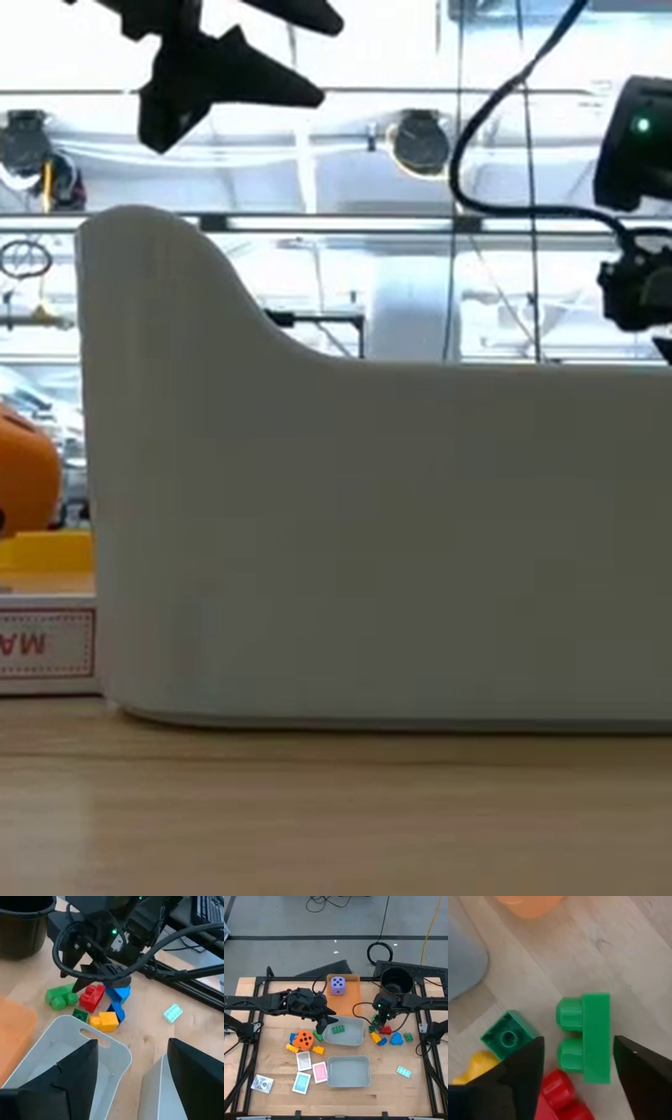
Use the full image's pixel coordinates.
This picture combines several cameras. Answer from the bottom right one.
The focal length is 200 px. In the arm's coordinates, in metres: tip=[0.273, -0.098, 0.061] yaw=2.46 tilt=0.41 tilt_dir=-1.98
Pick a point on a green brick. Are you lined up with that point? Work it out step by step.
Green brick: pixel (586, 1045)
Spot straight below the gripper: (579, 1036)
Offset right in the picture ≈ 0.005 m
Offset up in the picture ≈ -0.005 m
Picture right, in the arm's axes = (cos(yaw), sin(yaw)) = (cos(2.46), sin(2.46)) = (-0.777, 0.630)
Picture up, in the arm's axes = (-sin(yaw), cos(yaw)) = (-0.630, -0.777)
Move = offset right · picture right + offset up · picture up = 0.005 · (-0.777, 0.630) + (-0.005) · (-0.630, -0.777) = (-0.001, 0.007) m
Goal = tip + move = (0.273, -0.098) + (-0.001, 0.007) = (0.272, -0.091) m
Length of the move = √((-0.001)² + 0.007²) = 0.007 m
Lined up (within 0.02 m)? 0.007 < 0.02, so yes
